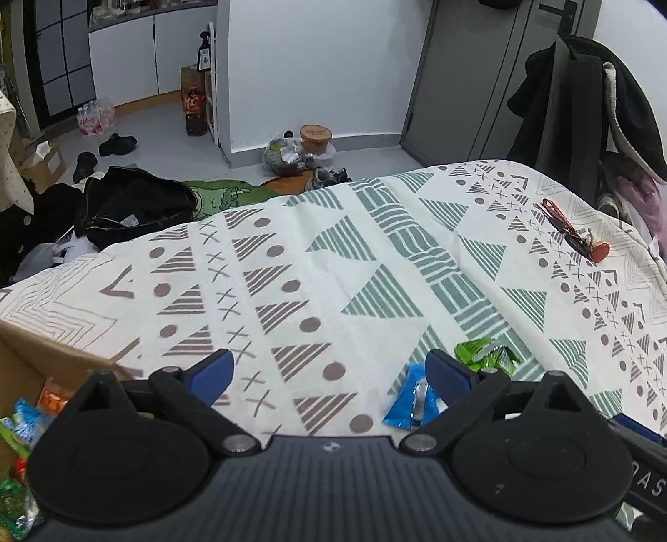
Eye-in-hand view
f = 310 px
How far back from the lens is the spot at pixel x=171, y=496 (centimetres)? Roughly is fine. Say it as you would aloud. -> Four centimetres
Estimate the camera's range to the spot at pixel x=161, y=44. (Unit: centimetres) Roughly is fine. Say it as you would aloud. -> One hundred forty-three centimetres
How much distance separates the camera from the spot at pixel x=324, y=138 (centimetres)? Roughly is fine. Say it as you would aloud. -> One hundred seventeen centimetres
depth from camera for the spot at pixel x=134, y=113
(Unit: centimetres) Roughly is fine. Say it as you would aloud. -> One hundred sixty-three centimetres
